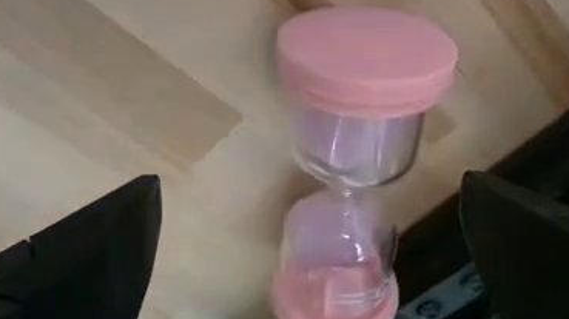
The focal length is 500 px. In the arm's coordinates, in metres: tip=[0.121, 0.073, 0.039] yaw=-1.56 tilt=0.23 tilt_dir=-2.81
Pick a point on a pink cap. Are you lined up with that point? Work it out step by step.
Pink cap: at (364, 56)
Where the gripper would land: (311, 143)
Error right in the picture ≈ 0.011 m
Error up in the picture ≈ 0.024 m
Picture right, in the arm's axes = (cos(yaw), sin(yaw)) = (cos(-1.56), sin(-1.56)) = (0.011, -1.000)
Picture up, in the arm's axes = (-sin(yaw), cos(yaw)) = (1.000, 0.011)
Move = error right × picture right + error up × picture up = 0.011 × (0.011, -1.000) + 0.024 × (1.000, 0.011) = (0.024, -0.011) m
New position = tip + move = (0.121, 0.073) + (0.024, -0.011) = (0.145, 0.062) m
Distance to move = √(0.024² + (-0.011)²) = 0.026 m
Lined up (within 0.02 m)? 0.026 ≥ 0.02, so no
